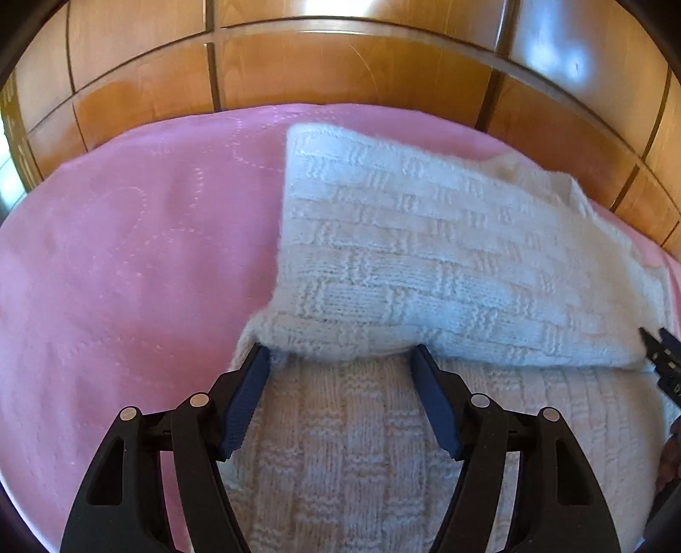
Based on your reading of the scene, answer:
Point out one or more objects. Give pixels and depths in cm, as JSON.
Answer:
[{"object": "pink bedspread", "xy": [128, 264], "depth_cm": 12.9}]

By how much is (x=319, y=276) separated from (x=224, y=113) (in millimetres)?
313

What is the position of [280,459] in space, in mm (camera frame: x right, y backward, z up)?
(-22, -80, -66)

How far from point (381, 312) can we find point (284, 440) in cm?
6.4

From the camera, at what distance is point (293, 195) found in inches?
5.10

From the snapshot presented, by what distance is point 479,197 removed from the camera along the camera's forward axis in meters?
0.135

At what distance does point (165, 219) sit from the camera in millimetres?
152

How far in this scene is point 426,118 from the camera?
0.264 metres

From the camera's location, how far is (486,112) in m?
0.263

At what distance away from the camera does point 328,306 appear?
10.4 centimetres

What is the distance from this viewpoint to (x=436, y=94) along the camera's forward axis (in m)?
0.261

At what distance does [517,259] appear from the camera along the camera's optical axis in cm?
11.4

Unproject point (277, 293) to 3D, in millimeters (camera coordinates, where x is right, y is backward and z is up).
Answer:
(-27, -109, -4)

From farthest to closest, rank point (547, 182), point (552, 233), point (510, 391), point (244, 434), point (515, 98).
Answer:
point (515, 98), point (547, 182), point (552, 233), point (510, 391), point (244, 434)

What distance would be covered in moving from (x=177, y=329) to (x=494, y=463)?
5.44 inches

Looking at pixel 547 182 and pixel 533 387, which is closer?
pixel 533 387

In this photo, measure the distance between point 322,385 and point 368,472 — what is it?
40 mm

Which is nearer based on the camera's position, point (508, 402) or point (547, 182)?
point (508, 402)
